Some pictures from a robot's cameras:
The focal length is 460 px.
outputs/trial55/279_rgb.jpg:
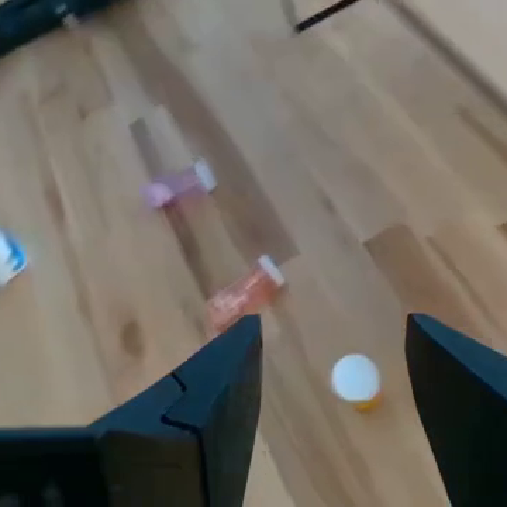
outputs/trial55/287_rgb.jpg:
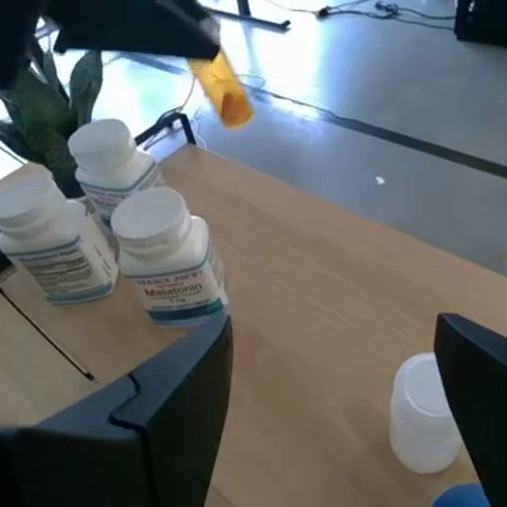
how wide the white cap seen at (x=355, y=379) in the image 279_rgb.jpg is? I'd put it at 27 mm.
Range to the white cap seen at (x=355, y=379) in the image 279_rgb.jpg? Maybe 255 mm.
